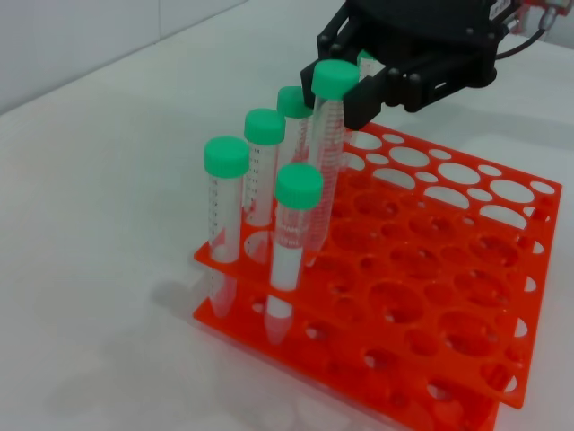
Distance between the surface at (57, 48) and the surface at (373, 259) please
I need it in cm. Just the number. -> 37
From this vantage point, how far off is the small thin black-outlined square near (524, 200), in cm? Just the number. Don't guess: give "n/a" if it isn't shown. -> n/a
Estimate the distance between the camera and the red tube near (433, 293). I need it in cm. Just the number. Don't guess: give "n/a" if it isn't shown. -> n/a
depth from camera for the surface at (306, 92)
I need it in cm. Just the number. -> 29
The rack near (538, 269) is less than 25 cm from camera, true? Don't guess: give "n/a" if it isn't shown. -> No.
